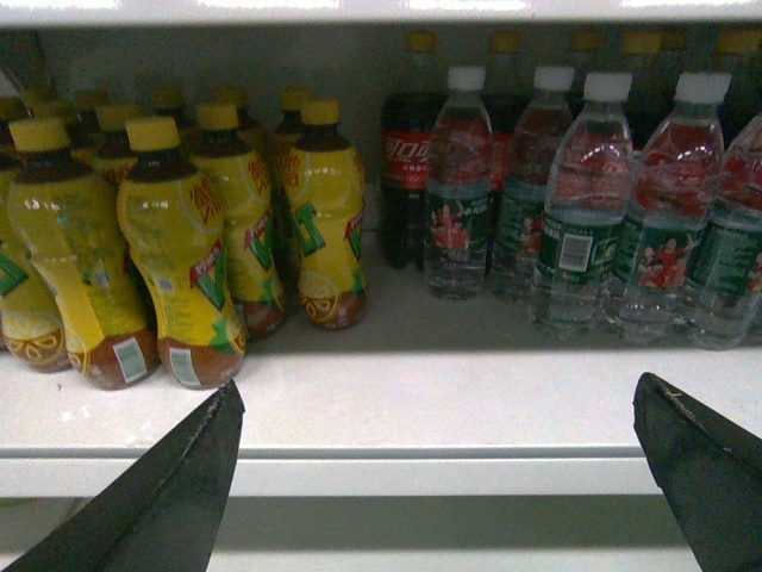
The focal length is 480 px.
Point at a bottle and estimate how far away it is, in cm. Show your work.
Location: (591, 172)
Endpoints: (563, 339), (606, 74)
Span in the image = √((606 − 563)² + (339 − 74)²) = 268 px
Physical span ≈ 22.6 cm
Depth = focal length × physical span ÷ span in the image = 480 × 22.6 ÷ 268 = 40.5 cm
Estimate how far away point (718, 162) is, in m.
0.363
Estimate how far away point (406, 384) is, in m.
0.396
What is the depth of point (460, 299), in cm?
51.2
